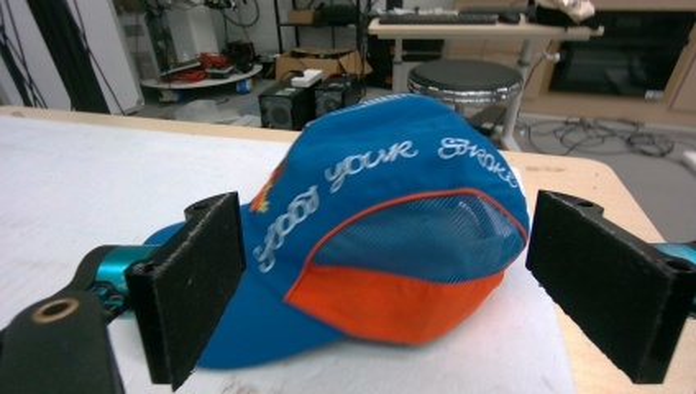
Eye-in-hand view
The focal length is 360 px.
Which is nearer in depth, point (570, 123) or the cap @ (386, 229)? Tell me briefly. The cap @ (386, 229) is closer.
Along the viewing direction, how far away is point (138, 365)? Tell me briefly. It's 196 millimetres away.
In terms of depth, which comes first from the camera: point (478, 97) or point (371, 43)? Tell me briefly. Pretty sure it's point (478, 97).
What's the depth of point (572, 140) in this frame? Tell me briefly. Estimated at 1956 millimetres.
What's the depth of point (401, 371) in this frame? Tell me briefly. Depth: 191 millimetres.
